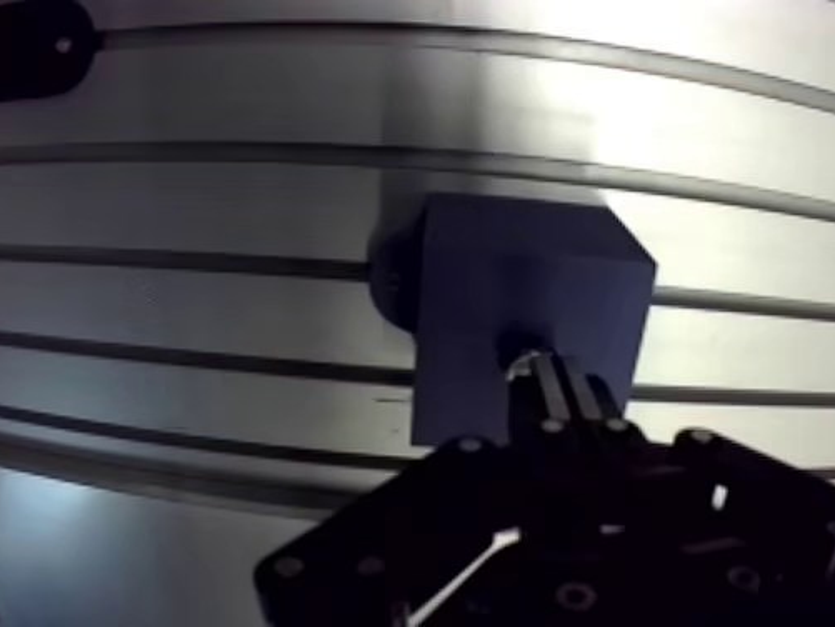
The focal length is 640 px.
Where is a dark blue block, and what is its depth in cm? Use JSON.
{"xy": [537, 265], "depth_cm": 19.4}
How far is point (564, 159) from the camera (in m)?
0.248
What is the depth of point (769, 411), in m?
0.298
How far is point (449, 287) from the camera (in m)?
0.197
